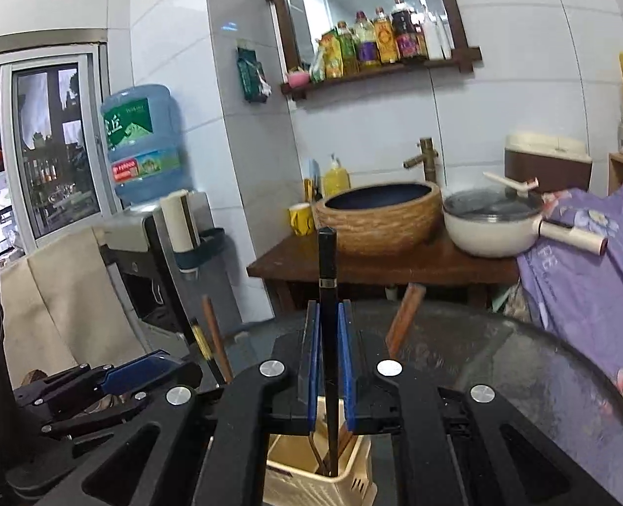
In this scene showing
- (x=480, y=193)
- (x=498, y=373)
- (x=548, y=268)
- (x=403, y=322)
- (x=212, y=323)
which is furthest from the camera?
(x=480, y=193)

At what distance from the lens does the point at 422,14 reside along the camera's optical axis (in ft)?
2.384

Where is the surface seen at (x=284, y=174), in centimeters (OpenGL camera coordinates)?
(-10.6, 30.6, -115.7)

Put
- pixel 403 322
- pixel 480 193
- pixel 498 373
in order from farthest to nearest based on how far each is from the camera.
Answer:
pixel 480 193 > pixel 498 373 > pixel 403 322

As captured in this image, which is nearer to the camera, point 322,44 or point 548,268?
point 548,268

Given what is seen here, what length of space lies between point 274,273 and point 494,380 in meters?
0.699

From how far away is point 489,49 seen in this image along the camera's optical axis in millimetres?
739

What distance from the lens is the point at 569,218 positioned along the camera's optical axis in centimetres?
51.0

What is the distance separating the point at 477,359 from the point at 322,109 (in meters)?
1.049

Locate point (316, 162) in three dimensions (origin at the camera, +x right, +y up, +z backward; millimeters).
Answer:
(19, 373, -1217)

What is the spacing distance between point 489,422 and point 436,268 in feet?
2.274

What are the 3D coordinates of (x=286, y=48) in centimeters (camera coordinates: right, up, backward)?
(-11.4, 83.3, -103.6)

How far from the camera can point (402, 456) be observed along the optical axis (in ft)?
0.175

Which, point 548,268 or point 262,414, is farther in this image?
point 548,268

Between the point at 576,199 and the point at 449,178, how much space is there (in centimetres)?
50.9

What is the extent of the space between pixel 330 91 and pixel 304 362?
118.5 cm

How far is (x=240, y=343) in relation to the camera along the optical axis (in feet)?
1.905

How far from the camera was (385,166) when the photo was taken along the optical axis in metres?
1.099

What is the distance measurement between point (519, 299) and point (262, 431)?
2.435 ft

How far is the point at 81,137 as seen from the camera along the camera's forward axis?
87.5 centimetres

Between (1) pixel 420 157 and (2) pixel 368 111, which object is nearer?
(1) pixel 420 157

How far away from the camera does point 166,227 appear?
846 millimetres

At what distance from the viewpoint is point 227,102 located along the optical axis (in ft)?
2.836
